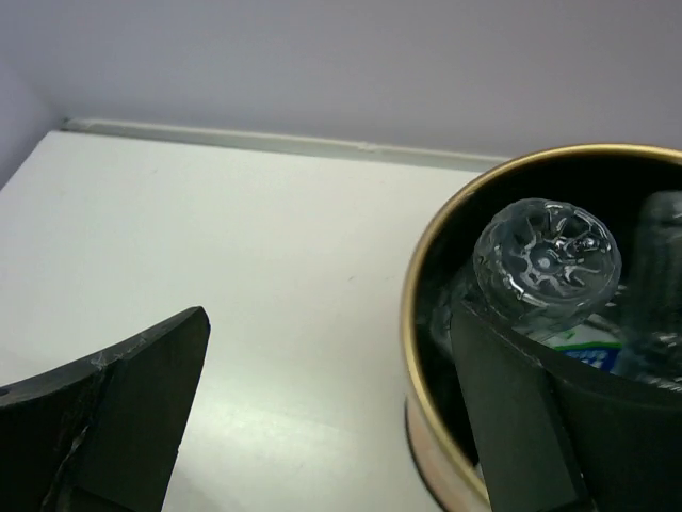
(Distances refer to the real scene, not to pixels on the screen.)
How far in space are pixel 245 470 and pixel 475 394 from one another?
0.378 m

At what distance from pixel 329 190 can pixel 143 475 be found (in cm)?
52.2

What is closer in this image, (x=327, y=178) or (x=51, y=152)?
(x=327, y=178)

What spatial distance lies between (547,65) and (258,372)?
478 millimetres

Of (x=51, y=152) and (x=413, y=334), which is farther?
(x=51, y=152)

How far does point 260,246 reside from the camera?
1.859 feet

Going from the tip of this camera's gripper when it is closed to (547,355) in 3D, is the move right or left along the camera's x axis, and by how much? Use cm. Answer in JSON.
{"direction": "right", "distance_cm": 5.2}

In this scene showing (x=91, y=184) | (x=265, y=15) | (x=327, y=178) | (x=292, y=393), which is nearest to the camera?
(x=292, y=393)

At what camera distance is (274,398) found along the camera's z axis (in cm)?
46.0

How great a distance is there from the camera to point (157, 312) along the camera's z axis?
1.771 ft

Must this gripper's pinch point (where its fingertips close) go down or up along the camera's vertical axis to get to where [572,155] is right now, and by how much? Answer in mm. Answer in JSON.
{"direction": "up", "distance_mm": 79}

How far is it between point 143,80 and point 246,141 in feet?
0.625

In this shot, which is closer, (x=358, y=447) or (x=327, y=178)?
(x=358, y=447)

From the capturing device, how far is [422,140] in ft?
2.025

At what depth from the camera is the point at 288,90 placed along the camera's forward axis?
0.612m

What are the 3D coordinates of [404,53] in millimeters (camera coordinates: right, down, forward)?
(75, -250, 511)

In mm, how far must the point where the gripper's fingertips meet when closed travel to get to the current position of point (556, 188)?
185

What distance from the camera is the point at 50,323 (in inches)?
21.91

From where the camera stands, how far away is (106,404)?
0.086 meters

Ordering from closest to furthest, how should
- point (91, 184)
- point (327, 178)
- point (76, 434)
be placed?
1. point (76, 434)
2. point (327, 178)
3. point (91, 184)

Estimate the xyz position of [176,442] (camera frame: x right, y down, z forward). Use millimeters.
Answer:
(-48, 53, 121)

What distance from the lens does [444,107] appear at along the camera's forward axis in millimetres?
558

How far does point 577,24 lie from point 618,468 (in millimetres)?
497

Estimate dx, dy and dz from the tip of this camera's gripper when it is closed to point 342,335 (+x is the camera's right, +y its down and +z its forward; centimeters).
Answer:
(0.5, 6.8, 33.6)

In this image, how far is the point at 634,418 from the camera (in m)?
0.055

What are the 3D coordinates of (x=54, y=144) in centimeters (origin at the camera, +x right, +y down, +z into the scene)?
(-52.4, -20.8, 75.8)

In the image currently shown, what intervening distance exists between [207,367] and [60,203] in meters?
0.412
